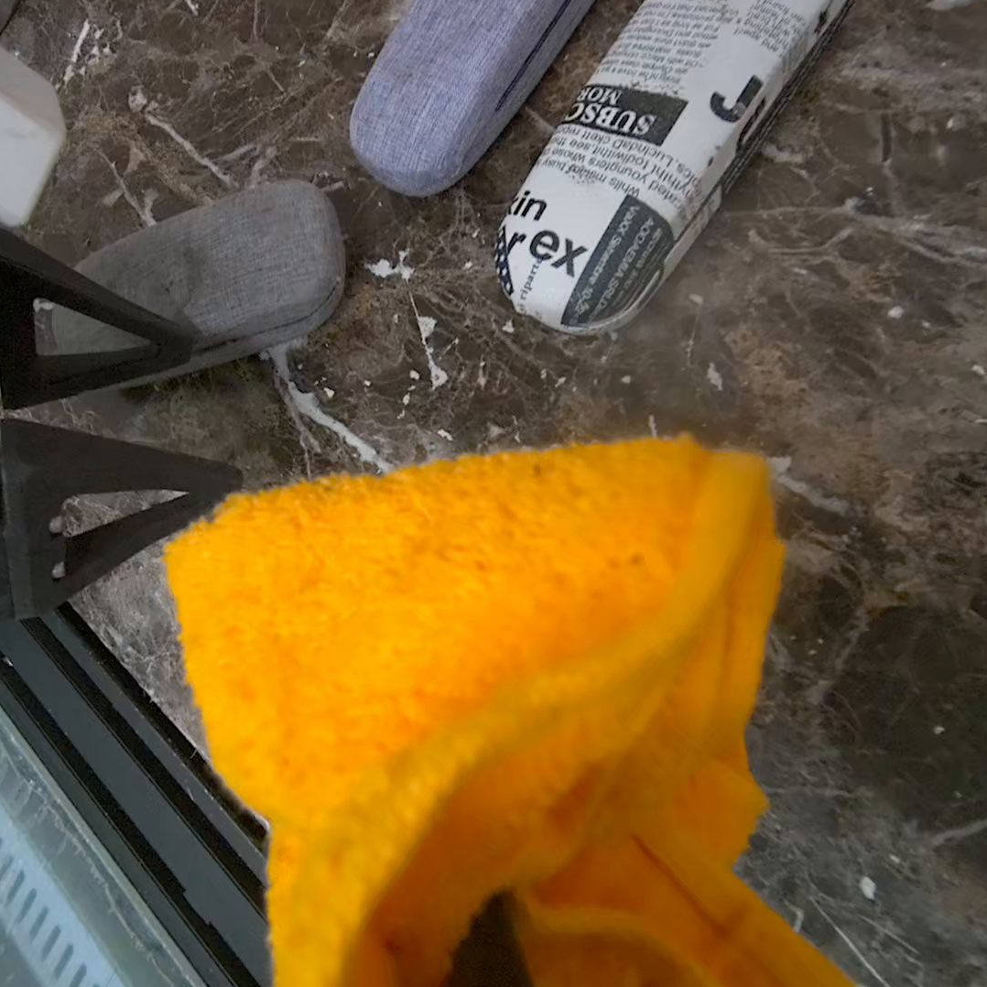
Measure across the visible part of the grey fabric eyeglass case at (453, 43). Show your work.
Actual span ≈ 6.0 cm
Endpoints: (408, 12), (528, 93)
Span in pixels = sqrt((528 - 408)^2 + (93 - 12)^2) = 145 px
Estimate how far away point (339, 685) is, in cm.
8.0
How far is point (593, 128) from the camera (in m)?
0.217
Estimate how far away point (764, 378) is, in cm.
21.6
